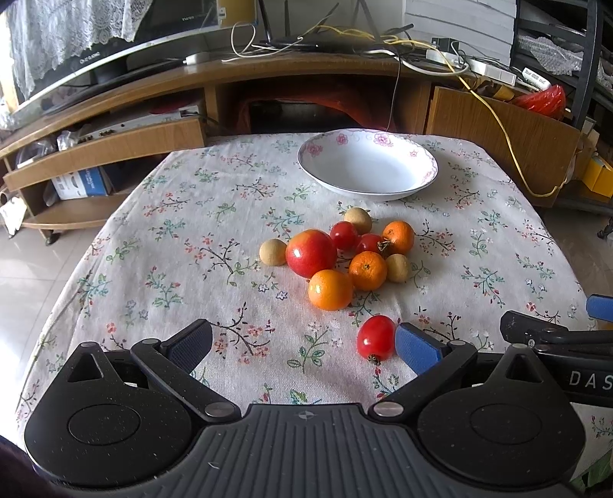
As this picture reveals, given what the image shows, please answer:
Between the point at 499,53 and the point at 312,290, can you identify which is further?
the point at 499,53

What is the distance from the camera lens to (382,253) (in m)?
0.244

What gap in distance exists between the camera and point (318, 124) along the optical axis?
1.770 ft

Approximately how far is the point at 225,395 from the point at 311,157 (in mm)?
301

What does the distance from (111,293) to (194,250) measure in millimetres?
96

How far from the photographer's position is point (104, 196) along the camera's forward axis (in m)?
0.615

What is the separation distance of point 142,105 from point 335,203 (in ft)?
1.602

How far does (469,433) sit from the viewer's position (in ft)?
0.155

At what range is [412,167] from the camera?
1.172ft

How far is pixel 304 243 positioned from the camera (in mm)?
230

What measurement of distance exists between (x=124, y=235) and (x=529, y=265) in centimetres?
45.2

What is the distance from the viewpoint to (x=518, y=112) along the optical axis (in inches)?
15.40

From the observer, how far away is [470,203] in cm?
31.9

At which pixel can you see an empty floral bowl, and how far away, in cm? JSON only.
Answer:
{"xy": [368, 165], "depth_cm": 37.8}

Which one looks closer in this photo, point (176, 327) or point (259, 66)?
point (176, 327)

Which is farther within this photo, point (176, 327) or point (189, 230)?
point (189, 230)

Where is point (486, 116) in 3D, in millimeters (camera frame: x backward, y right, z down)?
(-411, 342, -268)

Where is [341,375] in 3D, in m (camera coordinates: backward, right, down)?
(-0.189, 0.026, 0.082)
